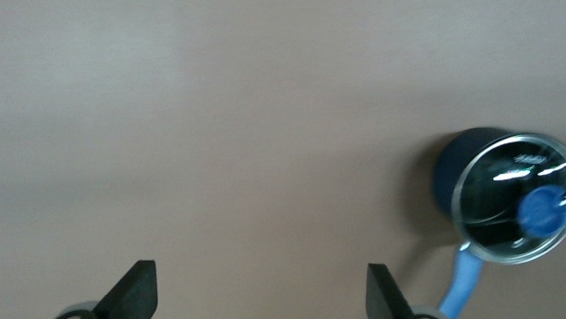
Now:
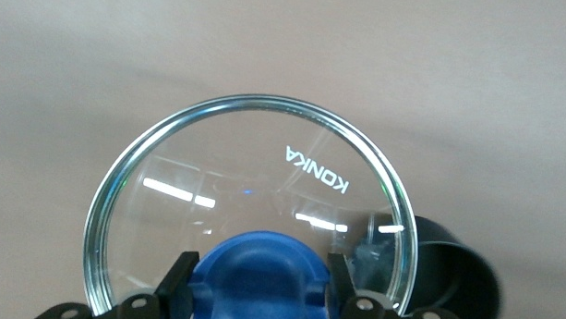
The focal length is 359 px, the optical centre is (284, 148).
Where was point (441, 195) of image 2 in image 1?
[495, 102]
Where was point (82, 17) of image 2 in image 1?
[160, 42]
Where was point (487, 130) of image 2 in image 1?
[519, 35]
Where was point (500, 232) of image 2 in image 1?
[556, 120]
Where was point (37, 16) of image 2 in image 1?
[124, 53]
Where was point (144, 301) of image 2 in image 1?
on the gripper
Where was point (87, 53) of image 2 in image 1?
[171, 71]
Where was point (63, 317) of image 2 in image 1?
on the gripper
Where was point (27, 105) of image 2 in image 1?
[133, 129]
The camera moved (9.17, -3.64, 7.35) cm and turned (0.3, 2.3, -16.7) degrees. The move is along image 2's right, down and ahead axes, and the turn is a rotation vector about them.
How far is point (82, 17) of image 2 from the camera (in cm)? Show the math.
Match in image 1: (160, 42)
Lens distortion: small
Without the rotation = (160, 42) rotated by (-0.3, -2.3, 16.7) degrees = (180, 9)
Parallax in x = 180 − 82 = 98 px
Pixels from centre = 180 − 284 = -104 px
Depth = (focal length × move right − pixels from centre × move ahead) / parallax = (359 × 9.17 − (-104) × 7.35) / 98 = (3292.03 − (-764.4)) / 98 = 4056.43 / 98 = 41.4 cm
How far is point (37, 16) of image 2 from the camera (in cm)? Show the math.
Match in image 1: (124, 53)
Lens distortion: small
Without the rotation = (124, 53) rotated by (-0.3, -2.3, 16.7) degrees = (142, 9)
Parallax in x = 142 − 37 = 105 px
Pixels from centre = 142 − 284 = -142 px
Depth = (focal length × move right − pixels from centre × move ahead) / parallax = (359 × 9.17 − (-142) × 7.35) / 105 = (3292.03 − (-1043.7)) / 105 = 4335.73 / 105 = 41.3 cm
